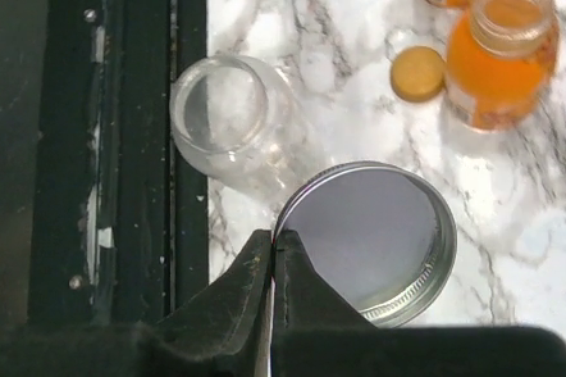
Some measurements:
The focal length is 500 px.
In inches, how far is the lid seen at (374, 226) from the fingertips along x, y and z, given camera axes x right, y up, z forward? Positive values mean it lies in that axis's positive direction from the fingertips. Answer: 1.1, 0.2, -0.1
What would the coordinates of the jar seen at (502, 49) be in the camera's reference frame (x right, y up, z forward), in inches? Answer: 4.2, 2.6, 10.1
